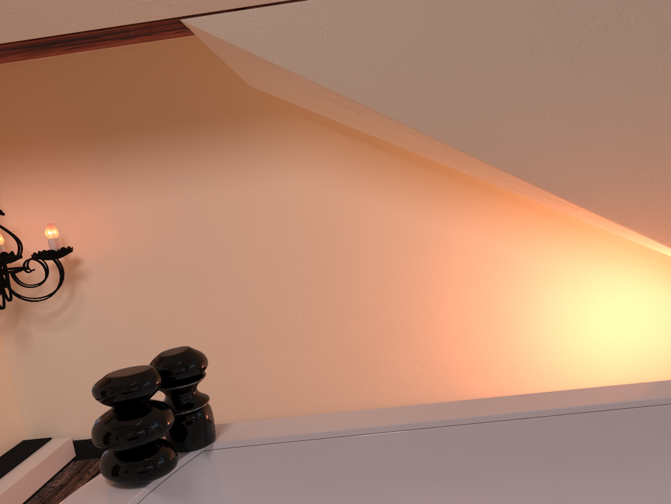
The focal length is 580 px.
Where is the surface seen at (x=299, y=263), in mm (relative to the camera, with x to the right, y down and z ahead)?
(-169, -55, 2705)

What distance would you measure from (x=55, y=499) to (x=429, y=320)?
72.3 inches

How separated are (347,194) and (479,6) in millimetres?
1397

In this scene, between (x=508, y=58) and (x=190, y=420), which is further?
(x=508, y=58)

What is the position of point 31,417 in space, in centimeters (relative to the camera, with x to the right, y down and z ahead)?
(-153, 72, 292)

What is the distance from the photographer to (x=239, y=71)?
1777 millimetres

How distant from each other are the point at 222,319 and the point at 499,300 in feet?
4.28

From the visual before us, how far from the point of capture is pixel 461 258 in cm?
266

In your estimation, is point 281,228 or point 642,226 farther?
point 281,228

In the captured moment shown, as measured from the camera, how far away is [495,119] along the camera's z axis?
1491 mm

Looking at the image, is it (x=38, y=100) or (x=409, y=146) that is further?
(x=38, y=100)

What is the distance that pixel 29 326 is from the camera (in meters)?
2.83

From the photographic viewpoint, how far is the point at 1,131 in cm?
269

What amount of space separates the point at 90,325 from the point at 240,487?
6.12 ft

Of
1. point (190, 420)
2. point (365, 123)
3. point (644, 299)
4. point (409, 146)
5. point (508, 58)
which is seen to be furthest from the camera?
point (644, 299)

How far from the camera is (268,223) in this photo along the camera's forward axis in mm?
2683

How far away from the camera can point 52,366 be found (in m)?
2.86

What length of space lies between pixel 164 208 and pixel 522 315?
1.74m

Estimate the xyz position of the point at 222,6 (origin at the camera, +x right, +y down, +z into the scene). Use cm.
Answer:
(-25, -59, 127)

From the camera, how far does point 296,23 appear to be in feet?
4.29

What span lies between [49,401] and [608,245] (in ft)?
9.12

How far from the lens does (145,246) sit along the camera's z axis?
2731 millimetres

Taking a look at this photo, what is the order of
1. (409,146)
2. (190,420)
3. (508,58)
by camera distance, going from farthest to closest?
(409,146) → (508,58) → (190,420)
